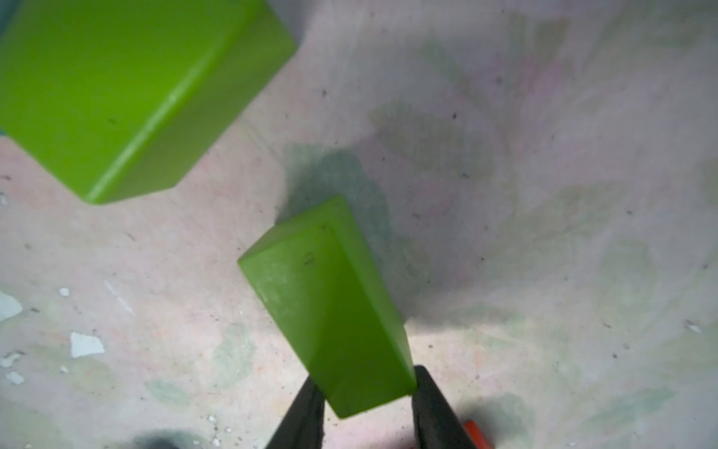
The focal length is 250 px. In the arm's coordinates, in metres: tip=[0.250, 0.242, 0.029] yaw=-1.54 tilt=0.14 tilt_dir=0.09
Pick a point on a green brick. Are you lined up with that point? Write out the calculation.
Green brick: at (310, 270)
Where the gripper would land: (362, 373)
Offset right in the picture ≈ -0.014 m
Offset up in the picture ≈ 0.047 m
Picture right, in the arm's axes = (cos(yaw), sin(yaw)) = (cos(-1.54), sin(-1.54)) = (0.031, -1.000)
Picture up, in the arm's axes = (-sin(yaw), cos(yaw)) = (1.000, 0.031)
Move = offset right × picture right + offset up × picture up = -0.014 × (0.031, -1.000) + 0.047 × (1.000, 0.031) = (0.047, 0.015) m
Target = tip + move = (0.250, 0.242) + (0.047, 0.015) = (0.297, 0.257) m
Distance to move = √(0.047² + 0.015²) = 0.049 m
Lined up (within 0.02 m)? 0.049 ≥ 0.02, so no
